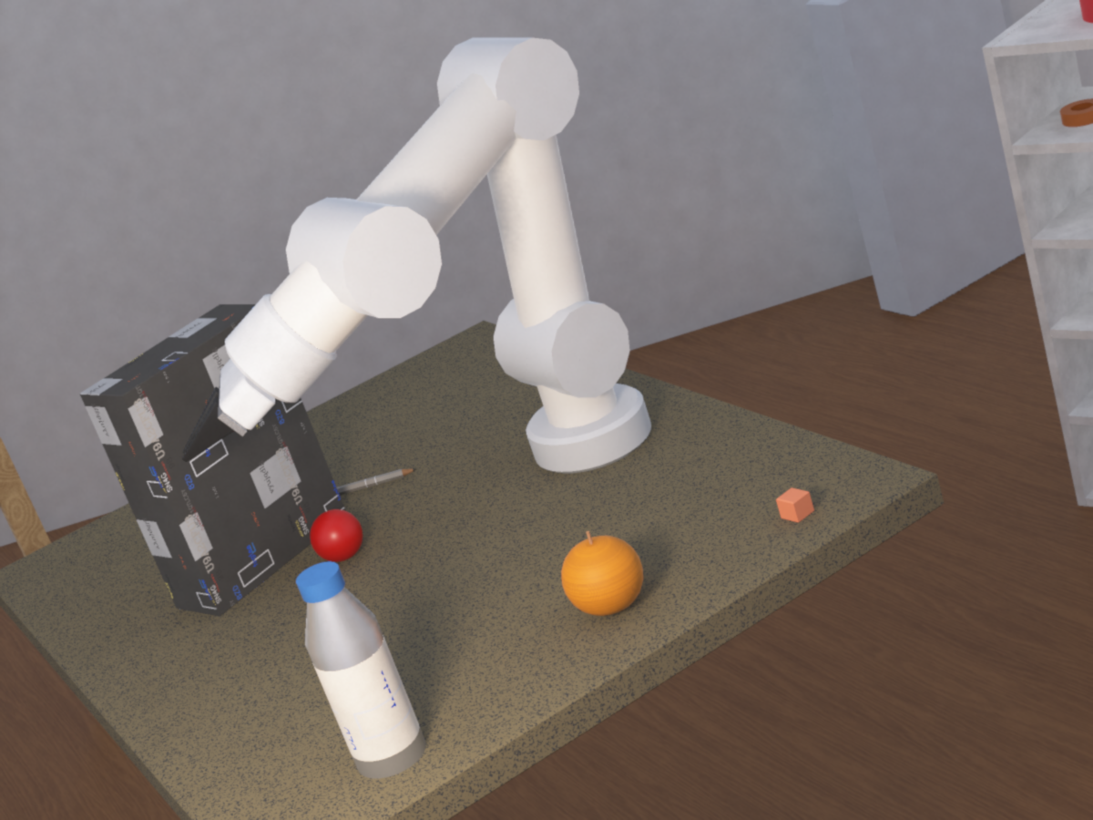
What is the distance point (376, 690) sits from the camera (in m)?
1.208

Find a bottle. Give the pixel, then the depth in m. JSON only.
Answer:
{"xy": [359, 675], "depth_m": 1.200}

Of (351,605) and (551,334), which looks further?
(551,334)

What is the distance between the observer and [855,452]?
1.449 meters

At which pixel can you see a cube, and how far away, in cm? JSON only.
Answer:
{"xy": [795, 505], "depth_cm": 136.9}

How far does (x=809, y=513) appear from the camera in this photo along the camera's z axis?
1.380 m

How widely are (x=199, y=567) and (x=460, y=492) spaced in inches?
9.55

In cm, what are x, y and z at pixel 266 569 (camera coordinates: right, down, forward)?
(-24.5, 14.0, 156.6)

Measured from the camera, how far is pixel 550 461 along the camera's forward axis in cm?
157.5

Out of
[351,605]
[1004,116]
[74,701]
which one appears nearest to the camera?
[351,605]

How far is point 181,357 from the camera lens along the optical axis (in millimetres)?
1489

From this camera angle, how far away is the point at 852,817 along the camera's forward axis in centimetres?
236.3

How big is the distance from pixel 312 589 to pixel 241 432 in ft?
0.650

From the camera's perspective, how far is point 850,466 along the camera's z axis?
1.430 m

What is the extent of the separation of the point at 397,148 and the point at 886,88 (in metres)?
1.028

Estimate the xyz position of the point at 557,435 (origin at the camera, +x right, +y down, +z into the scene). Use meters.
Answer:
(0.010, 0.023, 1.567)

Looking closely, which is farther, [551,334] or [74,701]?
[74,701]

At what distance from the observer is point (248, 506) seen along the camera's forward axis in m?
1.548

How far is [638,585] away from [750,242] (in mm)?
2704
